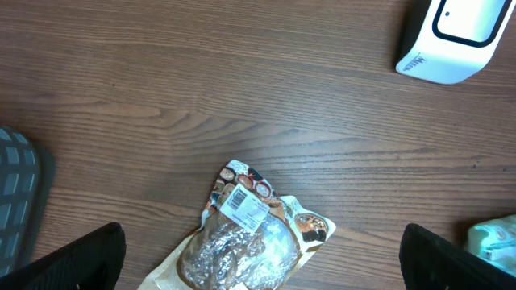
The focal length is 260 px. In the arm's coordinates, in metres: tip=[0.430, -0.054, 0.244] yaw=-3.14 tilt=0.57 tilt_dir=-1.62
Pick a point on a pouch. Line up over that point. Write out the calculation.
Pouch: at (250, 237)
Going straight down, the gripper lands at: (252, 194)
Gap right in the picture: about -0.001 m
Gap up in the picture: about -0.050 m
Picture right, in the arm's axes = (cos(yaw), sin(yaw)) = (cos(-3.14), sin(-3.14)) = (-1.000, -0.002)
Picture up, in the arm's axes = (-sin(yaw), cos(yaw)) = (0.002, -1.000)
Move = gap right * picture right + gap up * picture up = -0.001 * (-1.000, -0.002) + (-0.050) * (0.002, -1.000) = (0.001, 0.050) m
Target = tip + move = (0.430, -0.054) + (0.001, 0.050) = (0.431, -0.004) m
Distance to move = sqrt(0.001^2 + 0.050^2) = 0.050 m
Lined up before moving (within 0.02 m)? 0.050 >= 0.02, so no
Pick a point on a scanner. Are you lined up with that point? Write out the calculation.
Scanner: at (451, 36)
Going straight down, the gripper lands at: (252, 194)
Gap right in the picture: about 0.226 m
Gap up in the picture: about 0.183 m
Picture right, in the arm's axes = (cos(yaw), sin(yaw)) = (cos(-3.14), sin(-3.14)) = (-1.000, -0.002)
Picture up, in the arm's axes = (-sin(yaw), cos(yaw)) = (0.002, -1.000)
Move = gap right * picture right + gap up * picture up = 0.226 * (-1.000, -0.002) + 0.183 * (0.002, -1.000) = (-0.226, -0.183) m
Target = tip + move = (0.430, -0.054) + (-0.226, -0.183) = (0.204, -0.237) m
Distance to move = sqrt((-0.226)^2 + (-0.183)^2) = 0.291 m
Lined up (within 0.02 m)? 0.291 >= 0.02, so no
